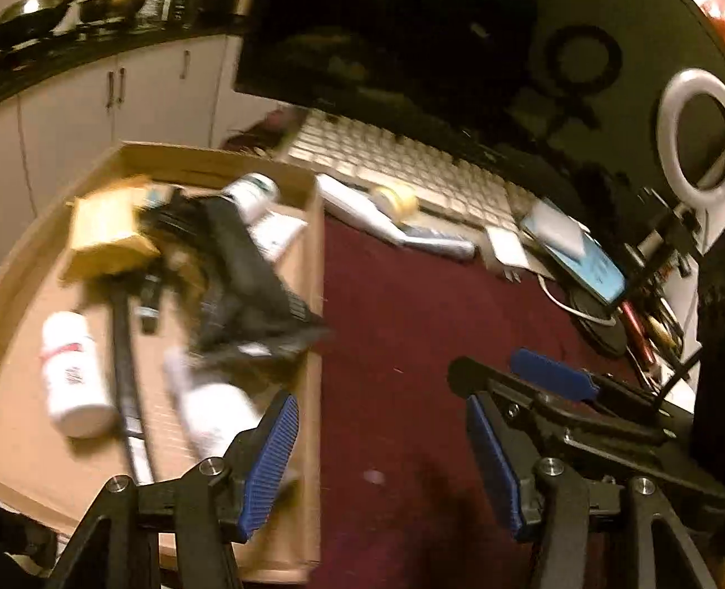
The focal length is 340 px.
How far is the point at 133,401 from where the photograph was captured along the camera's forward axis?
13.1 centimetres

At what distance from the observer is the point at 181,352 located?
142 mm

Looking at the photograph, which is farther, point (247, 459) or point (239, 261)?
point (239, 261)

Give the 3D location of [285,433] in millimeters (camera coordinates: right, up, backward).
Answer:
(-25, -45, -102)

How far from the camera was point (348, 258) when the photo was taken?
287 mm

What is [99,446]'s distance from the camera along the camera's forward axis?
0.389 feet

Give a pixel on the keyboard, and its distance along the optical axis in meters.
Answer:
[432, 171], 0.400 meters

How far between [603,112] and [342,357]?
18.57 inches

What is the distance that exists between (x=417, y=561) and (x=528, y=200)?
1.540 feet

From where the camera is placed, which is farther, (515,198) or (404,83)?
(515,198)

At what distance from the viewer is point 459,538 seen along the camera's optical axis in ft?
0.487

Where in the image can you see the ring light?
(702, 140)

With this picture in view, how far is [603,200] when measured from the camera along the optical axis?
0.435 metres

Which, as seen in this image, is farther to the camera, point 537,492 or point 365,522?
point 365,522

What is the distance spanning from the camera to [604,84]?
1.010 ft

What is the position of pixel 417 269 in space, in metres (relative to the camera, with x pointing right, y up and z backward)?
(0.050, 0.023, -0.308)

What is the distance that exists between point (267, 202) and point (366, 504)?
229mm

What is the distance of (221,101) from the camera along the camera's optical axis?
55.15 inches

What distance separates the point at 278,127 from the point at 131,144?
0.765 feet
